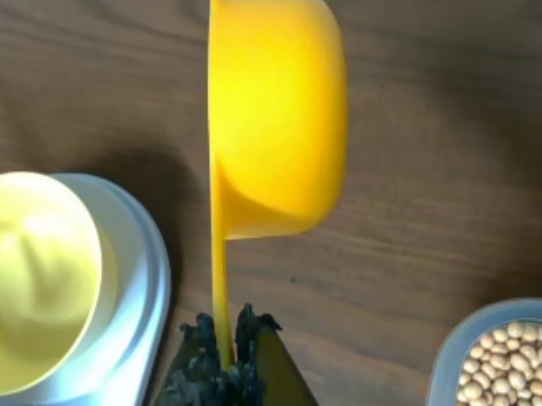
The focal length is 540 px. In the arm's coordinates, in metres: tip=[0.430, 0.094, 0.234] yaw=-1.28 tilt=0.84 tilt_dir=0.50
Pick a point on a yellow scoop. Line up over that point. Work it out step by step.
Yellow scoop: pixel (288, 100)
Where the gripper would land: (313, 389)
Error right in the image ≈ 0.016 m, after correcting for the viewing angle (in raw pixels, the point is left of the landing spot)
Error up in the image ≈ 0.050 m
Image right, in the arm's axes = (cos(yaw), sin(yaw)) = (cos(-1.28), sin(-1.28)) = (0.287, -0.958)
Image up, in the arm's axes = (-sin(yaw), cos(yaw)) = (0.958, 0.287)
Move = error right · image right + error up · image up = 0.016 · (0.287, -0.958) + 0.050 · (0.958, 0.287) = (0.052, -0.001) m
Goal = tip + move = (0.430, 0.094) + (0.052, -0.001) = (0.482, 0.093) m
Distance to move = √(0.052² + (-0.001)²) = 0.052 m
Already lined up (within 0.02 m)? 0.052 ≥ 0.02, so no
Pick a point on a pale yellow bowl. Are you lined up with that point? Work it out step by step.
Pale yellow bowl: pixel (14, 292)
Where the gripper would land: (313, 389)
Error right in the image ≈ -0.177 m
Error up in the image ≈ 0.056 m
Image right, in the arm's axes = (cos(yaw), sin(yaw)) = (cos(-1.28), sin(-1.28)) = (0.287, -0.958)
Image up, in the arm's axes = (-sin(yaw), cos(yaw)) = (0.958, 0.287)
Move = error right · image right + error up · image up = -0.177 · (0.287, -0.958) + 0.056 · (0.958, 0.287) = (0.003, 0.186) m
Goal = tip + move = (0.430, 0.094) + (0.003, 0.186) = (0.433, 0.280) m
Distance to move = √(0.003² + 0.186²) = 0.186 m
Lined up (within 0.02 m)? 0.186 ≥ 0.02, so no
